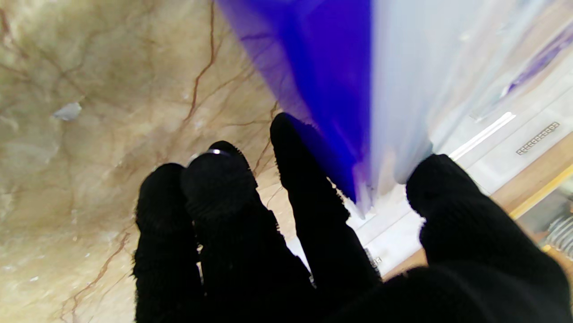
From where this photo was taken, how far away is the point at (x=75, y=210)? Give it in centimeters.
12.7cm.
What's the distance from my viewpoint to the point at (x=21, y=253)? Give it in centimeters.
12.9cm.
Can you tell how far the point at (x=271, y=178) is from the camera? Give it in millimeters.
212mm.
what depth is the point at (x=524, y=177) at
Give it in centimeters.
36.5cm.
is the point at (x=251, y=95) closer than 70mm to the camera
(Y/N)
N.
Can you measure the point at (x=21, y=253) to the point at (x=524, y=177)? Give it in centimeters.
55.7cm.
